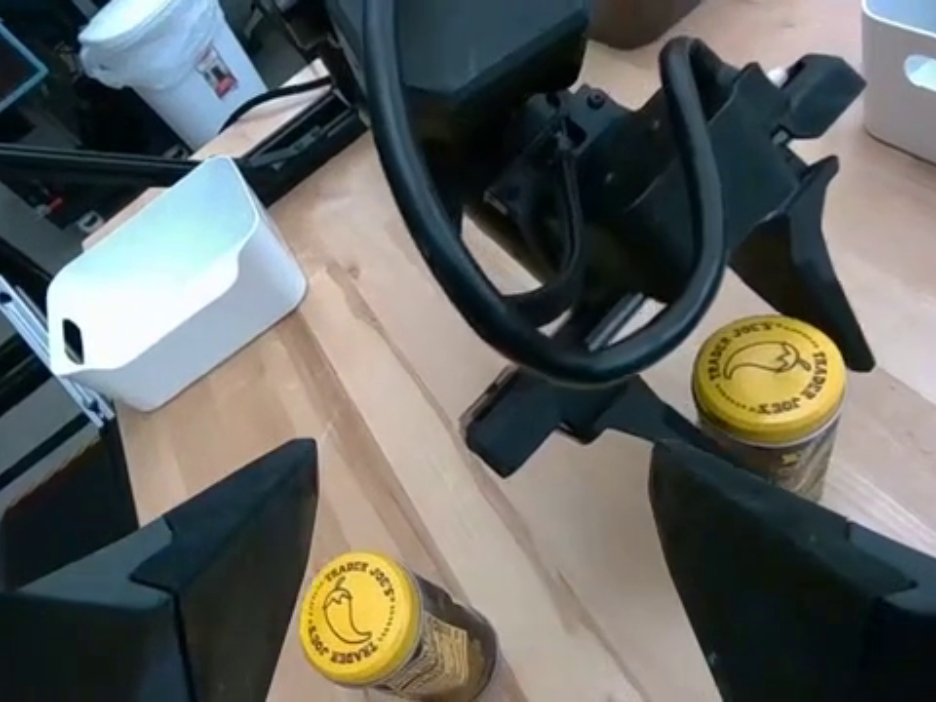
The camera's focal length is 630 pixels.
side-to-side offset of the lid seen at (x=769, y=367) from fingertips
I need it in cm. Looks like 11.2 centimetres right.
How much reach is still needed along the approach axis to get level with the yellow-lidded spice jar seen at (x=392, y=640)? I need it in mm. It's 83 millimetres.
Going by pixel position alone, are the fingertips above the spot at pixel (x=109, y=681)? Yes.
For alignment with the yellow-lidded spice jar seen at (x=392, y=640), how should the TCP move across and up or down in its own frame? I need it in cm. To line the gripper up with the yellow-lidded spice jar seen at (x=392, y=640) in its own frame, it should move 2.1 centimetres left and 12.3 centimetres down.
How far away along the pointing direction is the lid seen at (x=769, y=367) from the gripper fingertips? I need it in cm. Around 11.1 centimetres forward.
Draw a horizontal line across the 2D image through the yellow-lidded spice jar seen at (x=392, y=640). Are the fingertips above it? Yes.
